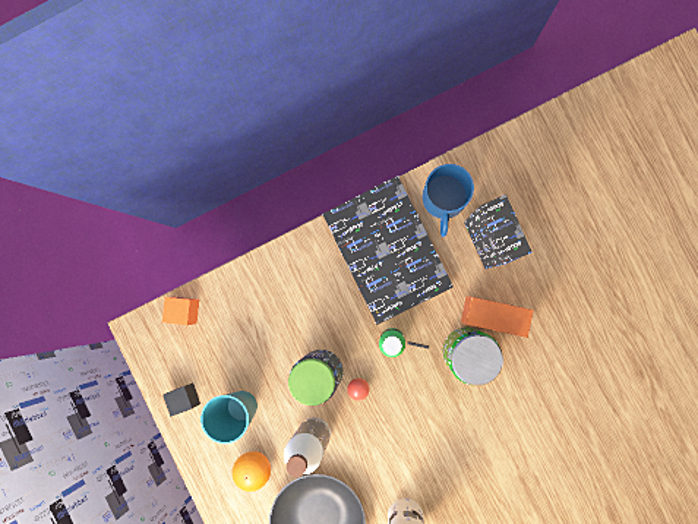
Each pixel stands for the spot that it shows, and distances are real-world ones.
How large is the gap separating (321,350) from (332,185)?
772mm

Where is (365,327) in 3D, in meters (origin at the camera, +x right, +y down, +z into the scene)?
(0.030, 0.118, 0.928)

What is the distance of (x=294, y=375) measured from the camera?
814mm

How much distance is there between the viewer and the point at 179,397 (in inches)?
35.73

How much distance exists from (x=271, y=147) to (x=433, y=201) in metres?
0.576

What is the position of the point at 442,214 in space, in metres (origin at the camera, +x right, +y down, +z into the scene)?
(0.160, -0.081, 0.878)

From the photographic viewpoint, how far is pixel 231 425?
907 mm

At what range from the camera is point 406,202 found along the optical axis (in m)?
0.912

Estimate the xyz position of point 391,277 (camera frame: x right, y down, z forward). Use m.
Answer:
(0.076, 0.027, 0.907)

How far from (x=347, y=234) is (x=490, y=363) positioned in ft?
1.086

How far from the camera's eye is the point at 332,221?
922 mm

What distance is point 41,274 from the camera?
1639 millimetres

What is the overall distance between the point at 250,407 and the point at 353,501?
0.248m

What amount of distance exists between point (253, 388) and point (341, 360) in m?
0.169

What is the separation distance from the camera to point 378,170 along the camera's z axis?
156.7 cm

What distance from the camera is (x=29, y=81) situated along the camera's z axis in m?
0.726

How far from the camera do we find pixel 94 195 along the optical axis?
44.90 inches
